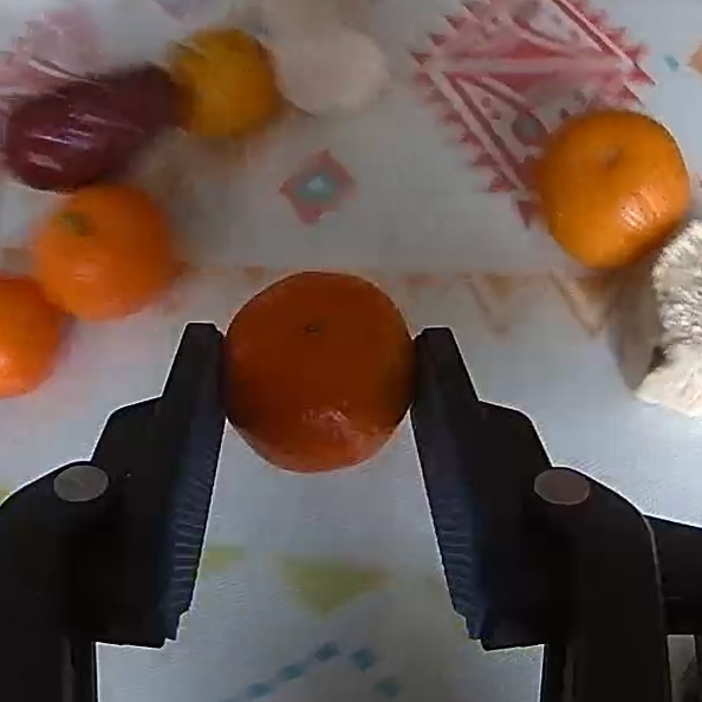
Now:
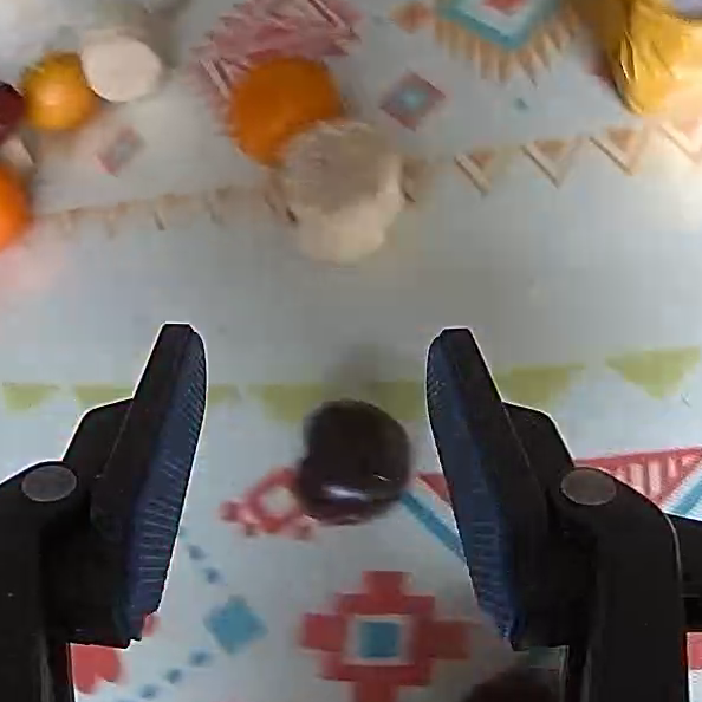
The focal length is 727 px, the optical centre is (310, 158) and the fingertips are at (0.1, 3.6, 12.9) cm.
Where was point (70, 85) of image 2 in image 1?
[246, 81]
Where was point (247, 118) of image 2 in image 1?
[565, 191]
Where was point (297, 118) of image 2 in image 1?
[665, 213]
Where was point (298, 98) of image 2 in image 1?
[658, 181]
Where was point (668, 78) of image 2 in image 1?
out of view
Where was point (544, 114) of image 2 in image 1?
out of view
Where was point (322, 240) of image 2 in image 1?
[687, 387]
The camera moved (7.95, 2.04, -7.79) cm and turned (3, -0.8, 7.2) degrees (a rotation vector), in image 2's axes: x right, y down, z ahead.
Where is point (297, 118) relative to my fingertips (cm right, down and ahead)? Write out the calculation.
Same point in image 1: (665, 213)
Lens distortion: large, but it has little effect on this depth
With the camera's turn undone = (665, 213) rotated by (-3, 0.8, -7.2) degrees = (686, 206)
Disparity in x = 686 - 297 = 389 px
Pixels from centre = 686 - 310 = 376 px
Depth = (focal length · move right - pixels from centre · move ahead) / disparity = (727 · 7.95 - 376 · (-7.79)) / 389 = (5779.65 - (-2929.04)) / 389 = 8708.69 / 389 = 22.4 cm
Right of the camera = (x - centre x) · depth / focal length = (297 - 310) · 22.4 / 727 = -0.4 cm
Down from the camera = (y - centre y) · depth / focal length = (118 - 158) · 22.4 / 727 = -1.2 cm
From the fingertips = (right, down, depth) - fingertips = (-0.4, -1.2, 22.4) - (0.1, 3.6, 12.9) = (-0.5, -4.8, 9.5) cm
Between the fingers? no
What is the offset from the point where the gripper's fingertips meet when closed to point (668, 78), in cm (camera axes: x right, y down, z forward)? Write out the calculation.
Same point in image 1: out of view, so can't triangulate
Depth by eye ≈ 17.9 cm
Right of the camera ≈ 9.7 cm
Down from the camera ≈ -2.2 cm
From the fingertips = (right, down, depth) - fingertips = (9.7, -2.2, 17.9) - (0.1, 3.6, 12.9) = (9.6, -5.8, 5.0) cm
Between the fingers? no
